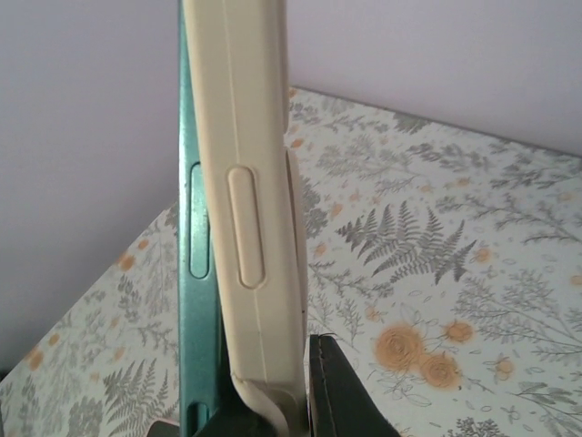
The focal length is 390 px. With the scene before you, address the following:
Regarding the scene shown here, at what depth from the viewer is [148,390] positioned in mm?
472

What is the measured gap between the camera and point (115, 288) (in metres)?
0.619

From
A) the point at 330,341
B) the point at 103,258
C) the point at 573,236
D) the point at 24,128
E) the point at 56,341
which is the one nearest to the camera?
the point at 330,341

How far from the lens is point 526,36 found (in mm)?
340

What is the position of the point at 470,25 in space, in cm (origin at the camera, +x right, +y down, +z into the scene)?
(17.0, -18.3, 37.0)

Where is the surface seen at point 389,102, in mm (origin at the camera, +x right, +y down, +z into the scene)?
(143, -168, 568)

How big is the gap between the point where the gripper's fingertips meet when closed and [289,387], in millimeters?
32

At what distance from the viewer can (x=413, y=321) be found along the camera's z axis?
374 mm

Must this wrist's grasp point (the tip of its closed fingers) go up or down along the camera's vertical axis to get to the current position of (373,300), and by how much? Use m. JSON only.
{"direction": "down", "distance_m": 0.051}

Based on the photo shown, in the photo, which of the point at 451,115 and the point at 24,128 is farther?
the point at 24,128

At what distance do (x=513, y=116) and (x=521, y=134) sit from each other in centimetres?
2.6

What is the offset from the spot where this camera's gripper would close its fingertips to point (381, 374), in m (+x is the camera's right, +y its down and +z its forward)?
(0.082, 0.110, 0.264)

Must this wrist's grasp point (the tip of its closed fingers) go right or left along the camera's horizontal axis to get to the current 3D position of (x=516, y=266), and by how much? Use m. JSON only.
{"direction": "right", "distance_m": 0.207}

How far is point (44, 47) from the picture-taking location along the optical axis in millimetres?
539

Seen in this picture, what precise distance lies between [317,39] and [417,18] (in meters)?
0.188

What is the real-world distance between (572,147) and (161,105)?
0.590 meters

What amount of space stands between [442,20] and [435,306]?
0.282 meters

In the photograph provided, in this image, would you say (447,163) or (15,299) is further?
(15,299)

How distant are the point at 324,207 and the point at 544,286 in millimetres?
259

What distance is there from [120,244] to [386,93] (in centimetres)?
53.2

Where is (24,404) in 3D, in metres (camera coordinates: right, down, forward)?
(-0.391, 0.272, 0.560)

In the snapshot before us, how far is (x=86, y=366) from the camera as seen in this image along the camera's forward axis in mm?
545

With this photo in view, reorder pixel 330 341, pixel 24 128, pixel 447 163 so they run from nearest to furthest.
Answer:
pixel 330 341
pixel 447 163
pixel 24 128

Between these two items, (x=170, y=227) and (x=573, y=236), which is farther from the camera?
(x=170, y=227)

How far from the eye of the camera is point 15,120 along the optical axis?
0.551m

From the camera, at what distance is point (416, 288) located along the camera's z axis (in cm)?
39.2

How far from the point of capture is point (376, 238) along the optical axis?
44.7 centimetres
